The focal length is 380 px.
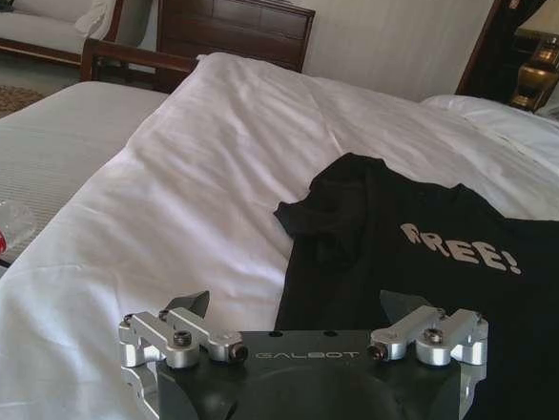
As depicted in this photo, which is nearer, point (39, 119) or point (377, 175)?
point (377, 175)

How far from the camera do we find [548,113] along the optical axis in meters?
2.111

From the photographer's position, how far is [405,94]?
3624 mm

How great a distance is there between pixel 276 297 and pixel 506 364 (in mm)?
223

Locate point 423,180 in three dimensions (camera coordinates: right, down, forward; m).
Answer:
(0.277, -0.056, 0.727)

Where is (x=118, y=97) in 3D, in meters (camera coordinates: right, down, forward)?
(-0.585, -0.408, 1.359)

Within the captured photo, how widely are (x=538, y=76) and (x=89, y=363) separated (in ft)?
9.183

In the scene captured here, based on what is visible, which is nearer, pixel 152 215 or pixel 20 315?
pixel 20 315

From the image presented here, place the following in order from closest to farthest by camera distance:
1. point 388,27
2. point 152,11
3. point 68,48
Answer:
point 68,48
point 152,11
point 388,27

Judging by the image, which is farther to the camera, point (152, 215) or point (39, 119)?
point (39, 119)

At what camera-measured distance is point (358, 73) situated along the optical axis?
11.541 feet

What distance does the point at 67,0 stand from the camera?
3.003m

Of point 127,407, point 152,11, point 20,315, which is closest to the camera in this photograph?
point 127,407

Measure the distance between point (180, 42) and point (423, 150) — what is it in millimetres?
2519

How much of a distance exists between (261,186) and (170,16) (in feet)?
9.016

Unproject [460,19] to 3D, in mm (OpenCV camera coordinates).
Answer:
(1604, -1690, 3335)

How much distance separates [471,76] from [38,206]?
12.179 feet

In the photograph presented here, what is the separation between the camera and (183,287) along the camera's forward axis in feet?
1.068

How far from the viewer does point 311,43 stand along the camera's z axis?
3370 millimetres

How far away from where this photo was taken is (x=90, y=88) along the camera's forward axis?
4.582 ft

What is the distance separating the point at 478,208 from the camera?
644 mm

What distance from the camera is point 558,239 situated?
0.584m

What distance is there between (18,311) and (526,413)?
1.319 ft
